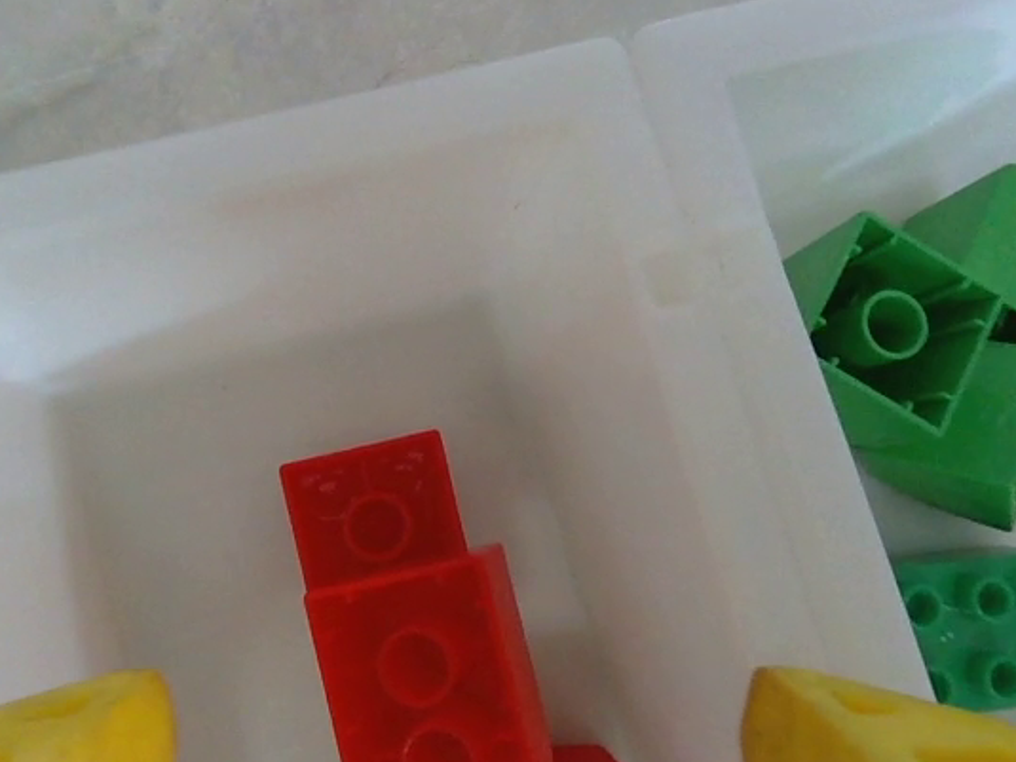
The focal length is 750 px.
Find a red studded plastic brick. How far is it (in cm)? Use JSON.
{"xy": [375, 506], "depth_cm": 13.8}
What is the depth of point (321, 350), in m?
0.167
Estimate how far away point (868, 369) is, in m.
0.144
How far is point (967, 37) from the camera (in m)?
0.114
